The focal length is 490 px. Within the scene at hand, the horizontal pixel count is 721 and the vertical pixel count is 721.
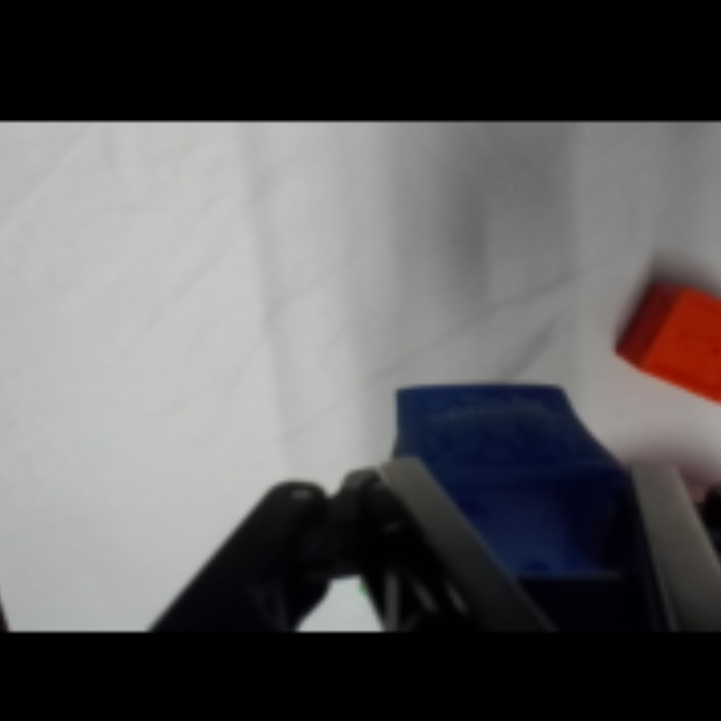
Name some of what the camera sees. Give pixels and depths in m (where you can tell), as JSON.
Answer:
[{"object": "red cube", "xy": [694, 338], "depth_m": 0.284}, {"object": "blue cube", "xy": [508, 475]}]

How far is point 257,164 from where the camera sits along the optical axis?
0.362 meters

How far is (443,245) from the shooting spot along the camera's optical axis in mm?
349

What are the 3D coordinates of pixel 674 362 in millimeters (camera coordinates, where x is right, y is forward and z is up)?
(190, 288, -1)

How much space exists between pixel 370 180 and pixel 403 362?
132mm

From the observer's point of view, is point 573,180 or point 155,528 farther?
point 155,528

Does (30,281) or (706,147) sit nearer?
(706,147)

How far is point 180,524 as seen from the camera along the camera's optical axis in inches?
17.04

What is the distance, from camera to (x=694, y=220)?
31.6 cm

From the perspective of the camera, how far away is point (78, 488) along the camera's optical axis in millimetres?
445

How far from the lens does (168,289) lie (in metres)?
0.393

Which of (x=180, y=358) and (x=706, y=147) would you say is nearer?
(x=706, y=147)

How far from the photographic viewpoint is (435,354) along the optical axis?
1.193 feet

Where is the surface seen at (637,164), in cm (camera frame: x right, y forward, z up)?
(18.1, 31.7, 12.9)

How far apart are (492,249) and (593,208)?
7.1 cm

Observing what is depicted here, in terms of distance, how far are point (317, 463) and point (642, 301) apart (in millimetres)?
269

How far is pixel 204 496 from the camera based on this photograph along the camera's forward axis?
42.3 centimetres

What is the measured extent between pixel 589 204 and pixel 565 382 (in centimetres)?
12.4
